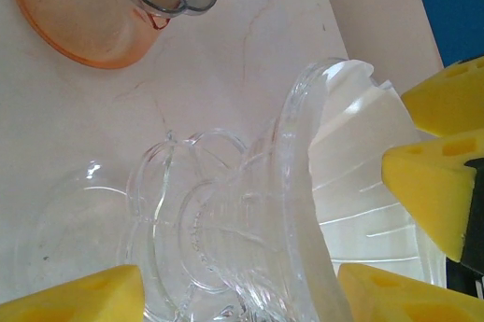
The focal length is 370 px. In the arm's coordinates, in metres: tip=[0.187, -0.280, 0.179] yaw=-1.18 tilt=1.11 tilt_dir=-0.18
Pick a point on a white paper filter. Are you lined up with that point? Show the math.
White paper filter: pixel (363, 165)
Where the gripper would land if lowered straight down: (239, 282)
Offset right in the picture ≈ 0.062 m
Offset up in the picture ≈ 0.045 m
Picture right, in the arm's axes = (cos(yaw), sin(yaw)) = (cos(-1.18), sin(-1.18)) = (0.381, -0.925)
Picture up, in the arm's axes = (-sin(yaw), cos(yaw)) = (0.925, 0.381)
Move = offset right × picture right + offset up × picture up = 0.062 × (0.381, -0.925) + 0.045 × (0.925, 0.381) = (0.065, -0.040) m
Target = tip + move = (0.187, -0.280) + (0.065, -0.040) = (0.252, -0.320) m
Distance to move = √(0.065² + (-0.040)²) = 0.076 m
Lined up (within 0.02 m)? 0.076 ≥ 0.02, so no
